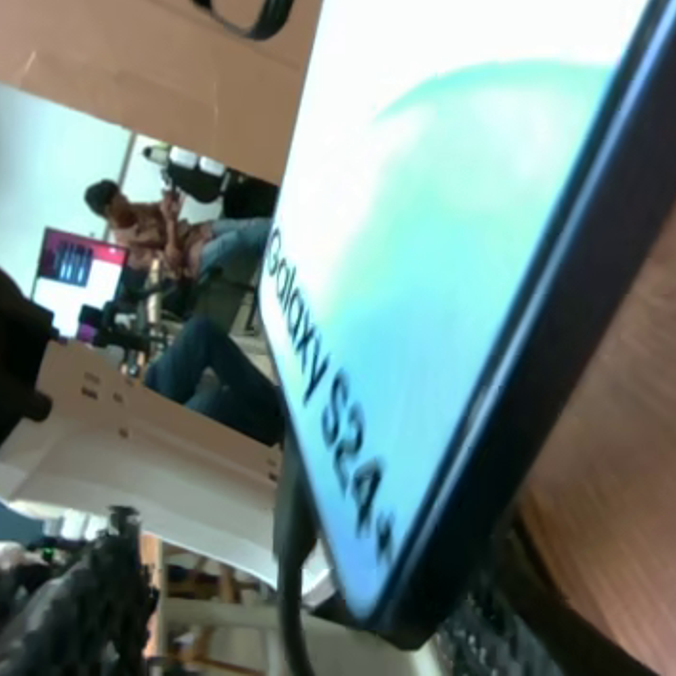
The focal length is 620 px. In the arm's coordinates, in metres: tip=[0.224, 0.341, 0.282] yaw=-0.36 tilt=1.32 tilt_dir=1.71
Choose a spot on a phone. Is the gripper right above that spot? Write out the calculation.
Phone: at (512, 111)
Going straight down, the gripper lands: right of the image
Offset right in the image ≈ 0.068 m (measured parallel to the ground, though from here the point appears left of the landing spot)
Offset up in the image ≈ 0.015 m
Image right, in the arm's axes = (cos(yaw), sin(yaw)) = (cos(-0.36), sin(-0.36)) = (0.936, -0.352)
Image up, in the arm's axes = (-sin(yaw), cos(yaw)) = (0.352, 0.936)
Move = offset right × image right + offset up × image up = 0.068 × (0.936, -0.352) + 0.015 × (0.352, 0.936) = (0.069, -0.010) m
Goal = tip + move = (0.224, 0.341) + (0.069, -0.010) = (0.293, 0.331) m
Distance to move = √(0.069² + (-0.010)²) = 0.070 m
Lined up (within 0.02 m)? 0.070 ≥ 0.02, so no
